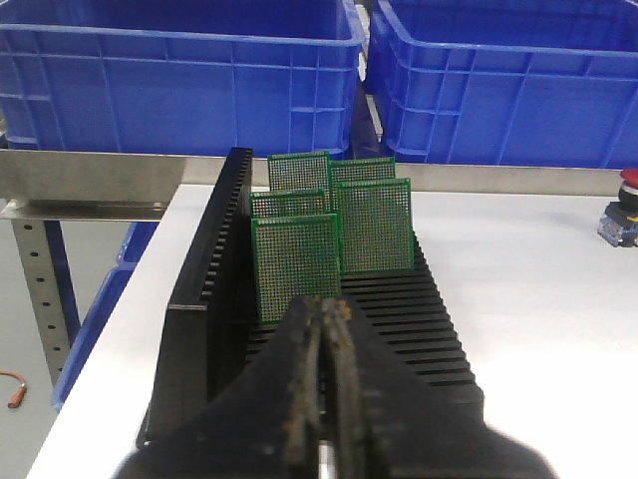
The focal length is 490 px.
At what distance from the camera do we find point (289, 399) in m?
0.073

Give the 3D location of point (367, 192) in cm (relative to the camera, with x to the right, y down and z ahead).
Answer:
(3.8, -2.0, 39.4)

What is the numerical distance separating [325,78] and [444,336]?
1.093 feet

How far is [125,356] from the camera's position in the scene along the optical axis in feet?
1.137

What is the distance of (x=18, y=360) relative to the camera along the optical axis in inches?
52.59

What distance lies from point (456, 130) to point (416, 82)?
0.082 meters

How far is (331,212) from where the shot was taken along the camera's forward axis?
38.9 cm

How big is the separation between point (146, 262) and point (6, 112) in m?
0.281

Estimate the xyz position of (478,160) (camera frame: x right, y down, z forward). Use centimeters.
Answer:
(20.3, -7.3, 62.7)

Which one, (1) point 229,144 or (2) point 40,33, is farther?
(1) point 229,144

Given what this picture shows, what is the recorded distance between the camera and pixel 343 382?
9.2cm

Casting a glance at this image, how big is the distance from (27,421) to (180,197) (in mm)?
942

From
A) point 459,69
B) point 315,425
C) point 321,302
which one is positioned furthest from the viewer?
point 459,69

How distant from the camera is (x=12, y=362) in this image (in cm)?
132.8

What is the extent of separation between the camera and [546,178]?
24.81 inches

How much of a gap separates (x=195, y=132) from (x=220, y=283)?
1.109ft

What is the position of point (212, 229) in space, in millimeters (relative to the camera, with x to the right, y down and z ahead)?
(-72, 8, 328)

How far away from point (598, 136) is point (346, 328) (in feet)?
2.044

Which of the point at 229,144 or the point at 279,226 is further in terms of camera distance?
the point at 229,144

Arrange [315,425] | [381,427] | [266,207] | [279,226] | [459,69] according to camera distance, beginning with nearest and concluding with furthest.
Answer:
[381,427] < [315,425] < [279,226] < [266,207] < [459,69]

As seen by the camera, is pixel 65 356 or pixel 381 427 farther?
pixel 65 356

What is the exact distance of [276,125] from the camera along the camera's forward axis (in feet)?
1.919

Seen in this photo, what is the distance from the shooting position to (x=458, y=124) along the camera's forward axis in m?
0.593
